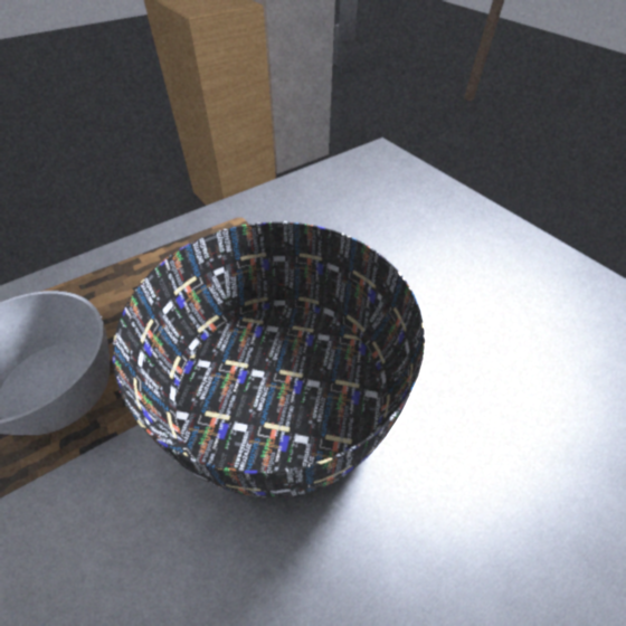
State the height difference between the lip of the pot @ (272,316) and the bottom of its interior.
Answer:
4.3 inches
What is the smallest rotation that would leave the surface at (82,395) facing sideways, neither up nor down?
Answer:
15°
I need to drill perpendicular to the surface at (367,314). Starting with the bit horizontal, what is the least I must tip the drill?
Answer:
12°
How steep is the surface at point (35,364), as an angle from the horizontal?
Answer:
0°
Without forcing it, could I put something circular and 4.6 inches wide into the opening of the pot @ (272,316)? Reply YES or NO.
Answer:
YES
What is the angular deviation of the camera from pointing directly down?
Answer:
39°
